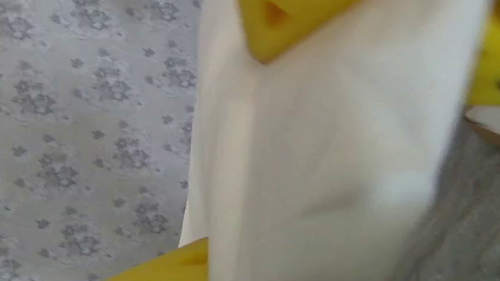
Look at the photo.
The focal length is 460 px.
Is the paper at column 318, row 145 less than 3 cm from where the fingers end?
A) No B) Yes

A

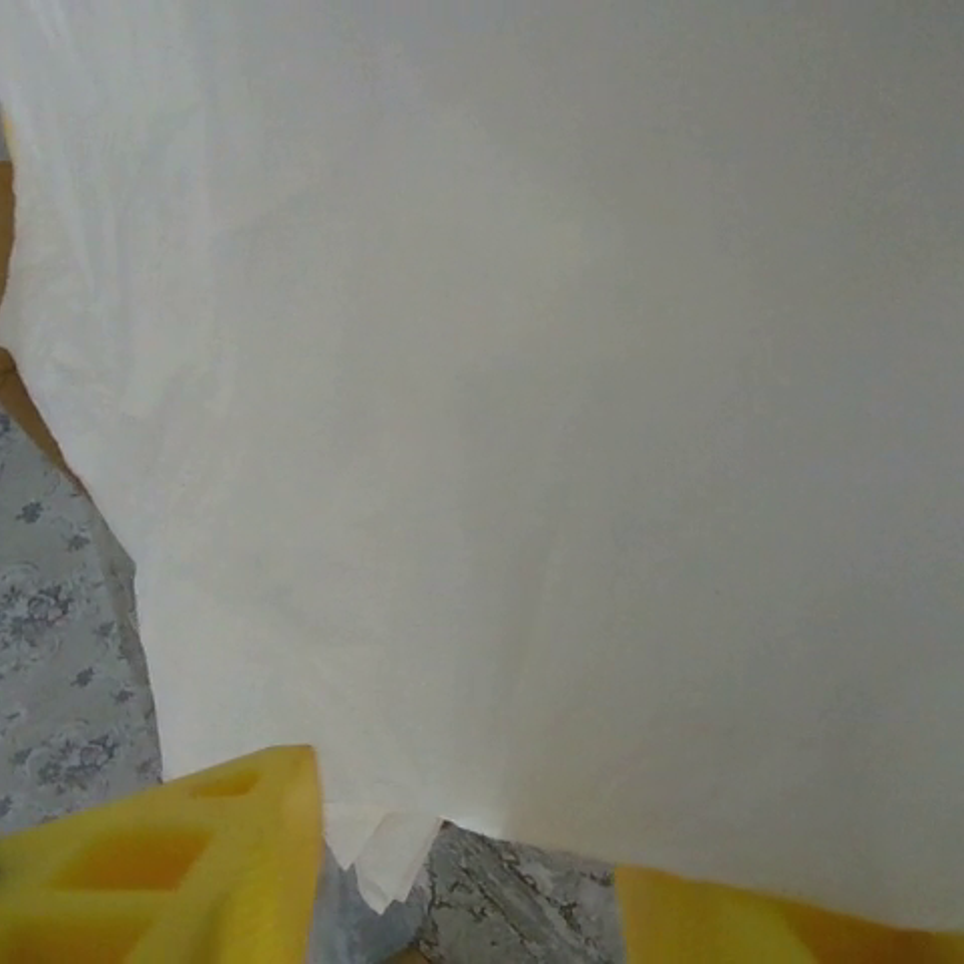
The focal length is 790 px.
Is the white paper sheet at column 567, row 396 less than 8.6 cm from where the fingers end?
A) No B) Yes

B

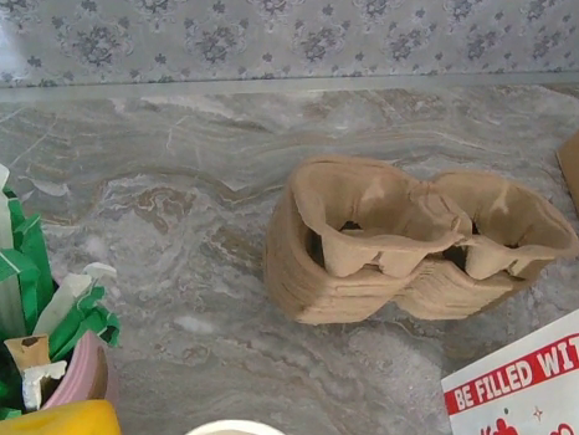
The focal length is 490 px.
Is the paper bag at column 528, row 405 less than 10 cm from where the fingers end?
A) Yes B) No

B

